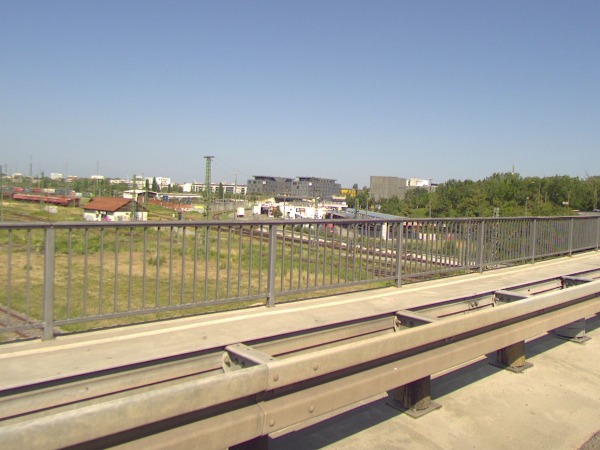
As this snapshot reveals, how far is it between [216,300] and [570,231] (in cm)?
3500

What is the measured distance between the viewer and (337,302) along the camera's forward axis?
43.7 meters

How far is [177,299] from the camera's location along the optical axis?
43.9m

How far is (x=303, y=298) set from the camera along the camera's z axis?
4532 cm

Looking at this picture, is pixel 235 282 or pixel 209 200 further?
pixel 209 200

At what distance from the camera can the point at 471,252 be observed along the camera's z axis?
28.3ft

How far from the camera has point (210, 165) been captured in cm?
7094

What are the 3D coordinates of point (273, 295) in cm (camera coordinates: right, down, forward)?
(-239, 631, 4650)

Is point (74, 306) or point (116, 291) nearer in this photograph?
point (74, 306)

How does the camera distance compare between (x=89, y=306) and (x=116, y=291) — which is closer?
(x=89, y=306)

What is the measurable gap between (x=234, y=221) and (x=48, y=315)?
3734cm

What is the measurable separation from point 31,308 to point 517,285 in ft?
134

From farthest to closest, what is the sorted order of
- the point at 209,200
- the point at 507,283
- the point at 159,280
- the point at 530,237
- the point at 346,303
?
the point at 209,200
the point at 159,280
the point at 346,303
the point at 530,237
the point at 507,283

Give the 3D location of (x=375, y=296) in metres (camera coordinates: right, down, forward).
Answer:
(7.30, 6.64, 47.43)

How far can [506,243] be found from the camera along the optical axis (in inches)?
376

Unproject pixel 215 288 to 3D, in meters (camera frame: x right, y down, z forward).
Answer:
(-8.21, 5.92, 48.54)

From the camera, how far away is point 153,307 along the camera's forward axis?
3993 cm

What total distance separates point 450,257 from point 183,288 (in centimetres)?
4336

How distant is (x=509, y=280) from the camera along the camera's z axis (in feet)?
26.7

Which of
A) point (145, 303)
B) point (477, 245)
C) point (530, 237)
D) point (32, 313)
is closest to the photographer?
point (477, 245)

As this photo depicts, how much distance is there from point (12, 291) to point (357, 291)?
3161 cm

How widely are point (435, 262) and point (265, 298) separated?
3804cm

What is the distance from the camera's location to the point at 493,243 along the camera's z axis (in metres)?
9.12
